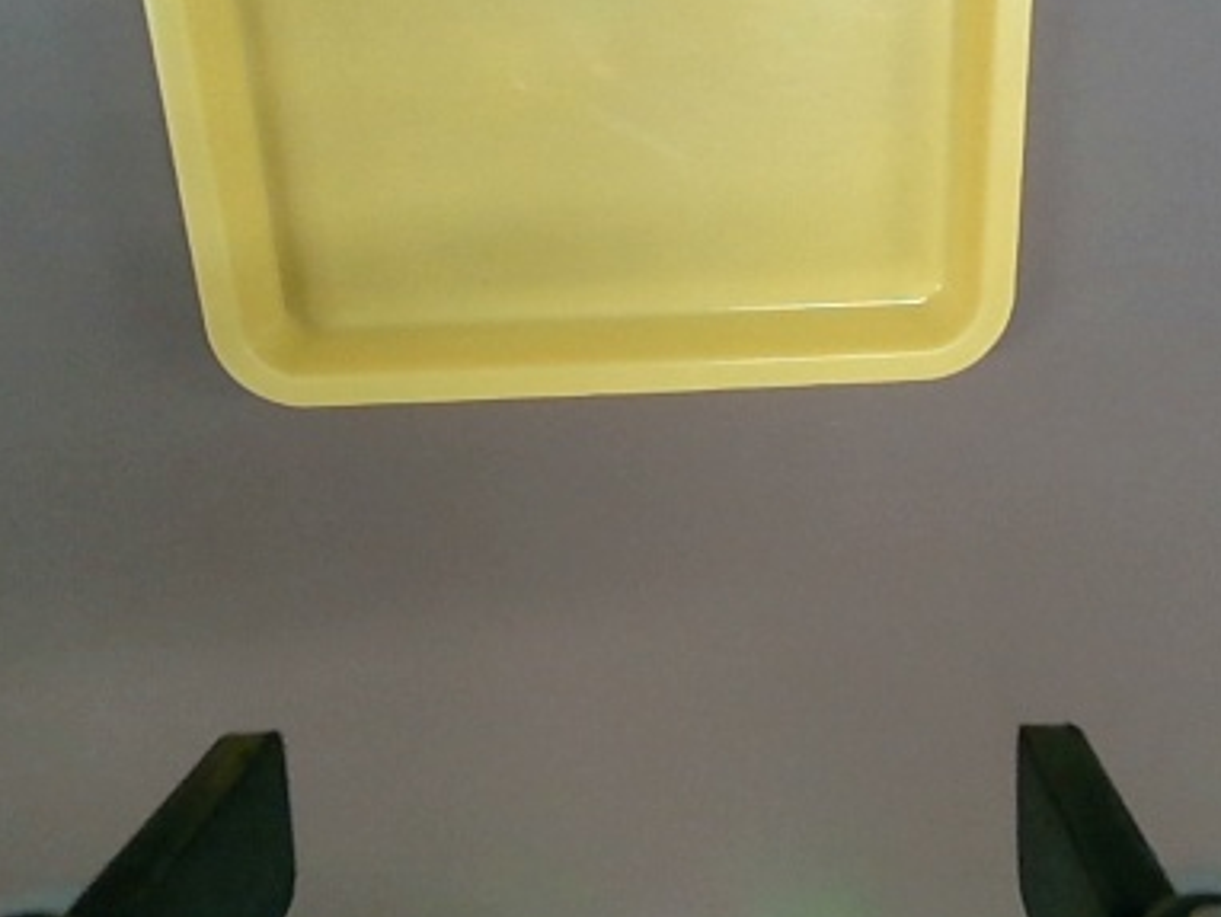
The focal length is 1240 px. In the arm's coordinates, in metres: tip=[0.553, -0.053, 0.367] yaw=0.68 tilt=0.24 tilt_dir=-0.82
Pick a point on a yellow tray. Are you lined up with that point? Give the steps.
Yellow tray: pixel (589, 36)
Where the gripper would land: (682, 135)
Error right in the picture: about -0.036 m
Error up in the picture: about 0.042 m
Picture right, in the arm's axes = (cos(yaw), sin(yaw)) = (cos(0.68), sin(0.68)) = (0.778, 0.629)
Picture up, in the arm's axes = (-sin(yaw), cos(yaw)) = (-0.629, 0.778)
Move = error right * picture right + error up * picture up = -0.036 * (0.778, 0.629) + 0.042 * (-0.629, 0.778) = (-0.054, 0.010) m
Target = tip + move = (0.553, -0.053) + (-0.054, 0.010) = (0.499, -0.043) m
Distance to move = sqrt((-0.054)^2 + 0.010^2) = 0.055 m
Lined up (within 0.02 m)? 0.055 >= 0.02, so no
